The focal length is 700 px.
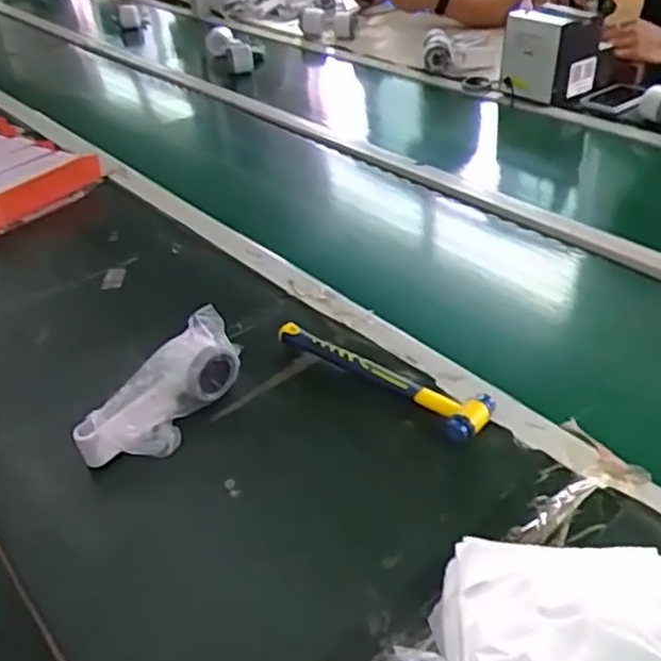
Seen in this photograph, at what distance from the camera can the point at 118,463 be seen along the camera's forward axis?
644 mm

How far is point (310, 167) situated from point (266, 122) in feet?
0.410

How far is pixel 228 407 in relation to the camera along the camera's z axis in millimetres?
710

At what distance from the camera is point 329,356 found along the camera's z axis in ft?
2.397

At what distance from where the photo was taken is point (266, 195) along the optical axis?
1.495 m

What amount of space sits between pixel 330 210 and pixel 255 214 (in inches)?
7.88

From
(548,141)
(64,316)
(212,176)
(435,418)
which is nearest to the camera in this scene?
(435,418)

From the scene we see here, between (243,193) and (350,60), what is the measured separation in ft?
1.412

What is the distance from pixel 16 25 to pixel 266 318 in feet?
5.993

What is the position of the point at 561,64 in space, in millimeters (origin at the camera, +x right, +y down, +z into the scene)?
(411, -473, 1245)

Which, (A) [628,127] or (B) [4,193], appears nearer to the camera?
(B) [4,193]

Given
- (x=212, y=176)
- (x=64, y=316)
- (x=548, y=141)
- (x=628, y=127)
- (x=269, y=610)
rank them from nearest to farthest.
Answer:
1. (x=269, y=610)
2. (x=64, y=316)
3. (x=628, y=127)
4. (x=548, y=141)
5. (x=212, y=176)

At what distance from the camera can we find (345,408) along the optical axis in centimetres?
68.2

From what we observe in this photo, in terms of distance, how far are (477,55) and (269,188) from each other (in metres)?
0.515

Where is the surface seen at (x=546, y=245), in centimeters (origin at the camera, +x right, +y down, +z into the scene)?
(56.2, -22.2, 182.2)

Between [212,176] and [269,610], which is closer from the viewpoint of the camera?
[269,610]

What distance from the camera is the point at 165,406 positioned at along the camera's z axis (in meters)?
0.674

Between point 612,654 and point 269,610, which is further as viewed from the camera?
point 269,610

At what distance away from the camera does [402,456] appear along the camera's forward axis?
624 mm

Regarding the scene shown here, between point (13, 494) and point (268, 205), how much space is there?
3.318 ft

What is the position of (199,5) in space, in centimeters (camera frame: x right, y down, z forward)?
(-39.3, -97.4, 210.1)

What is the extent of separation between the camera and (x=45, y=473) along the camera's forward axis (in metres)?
0.634

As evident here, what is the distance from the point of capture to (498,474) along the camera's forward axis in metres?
0.608
